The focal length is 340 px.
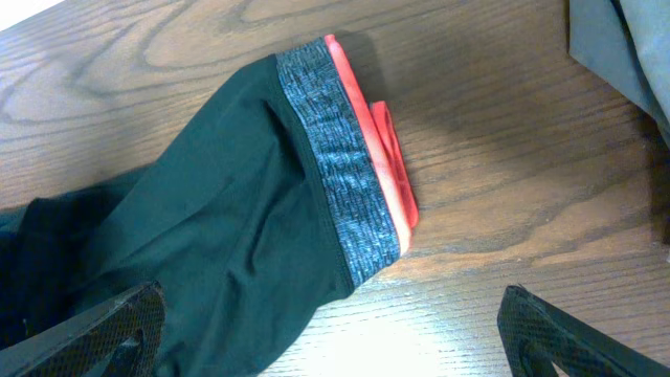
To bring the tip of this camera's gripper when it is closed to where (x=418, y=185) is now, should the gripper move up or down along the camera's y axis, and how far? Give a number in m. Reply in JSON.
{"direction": "up", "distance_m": 0.036}

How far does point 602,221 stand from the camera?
20.5 centimetres

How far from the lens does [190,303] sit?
27.3 cm

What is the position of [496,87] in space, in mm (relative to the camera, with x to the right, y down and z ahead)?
(113, -68, 232)

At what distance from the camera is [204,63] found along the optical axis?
0.309 meters

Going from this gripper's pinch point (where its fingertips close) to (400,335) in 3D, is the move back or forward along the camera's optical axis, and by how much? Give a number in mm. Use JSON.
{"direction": "forward", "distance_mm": 137}

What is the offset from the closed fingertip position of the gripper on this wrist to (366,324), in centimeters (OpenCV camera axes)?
(2.5, 6.2, 14.5)

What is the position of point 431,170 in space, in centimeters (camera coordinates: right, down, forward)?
(7.0, -1.2, 23.8)

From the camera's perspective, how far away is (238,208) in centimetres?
26.5

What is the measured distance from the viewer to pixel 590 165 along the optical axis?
210 mm

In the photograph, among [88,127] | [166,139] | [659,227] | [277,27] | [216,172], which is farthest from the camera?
[88,127]

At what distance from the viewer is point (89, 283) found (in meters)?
0.306

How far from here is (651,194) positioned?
0.199 meters

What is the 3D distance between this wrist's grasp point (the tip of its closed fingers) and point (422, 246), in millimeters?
153

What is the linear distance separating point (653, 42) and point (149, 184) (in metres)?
0.349

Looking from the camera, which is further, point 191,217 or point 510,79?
point 191,217

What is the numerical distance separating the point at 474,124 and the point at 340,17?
13.7 centimetres

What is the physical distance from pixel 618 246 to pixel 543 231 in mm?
40

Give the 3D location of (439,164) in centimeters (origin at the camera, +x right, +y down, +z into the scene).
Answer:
(7.5, -1.5, 23.7)

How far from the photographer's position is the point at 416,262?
234 mm

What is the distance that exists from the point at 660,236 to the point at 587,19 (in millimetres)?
137

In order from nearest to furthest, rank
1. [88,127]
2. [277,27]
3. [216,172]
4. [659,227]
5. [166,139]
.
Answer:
[659,227] → [216,172] → [277,27] → [166,139] → [88,127]

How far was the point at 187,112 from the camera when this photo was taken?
308mm

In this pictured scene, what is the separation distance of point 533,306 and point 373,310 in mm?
169

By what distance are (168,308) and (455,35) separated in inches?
12.19

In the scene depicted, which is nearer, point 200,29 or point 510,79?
point 510,79

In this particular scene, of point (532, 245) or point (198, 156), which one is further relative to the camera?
point (198, 156)
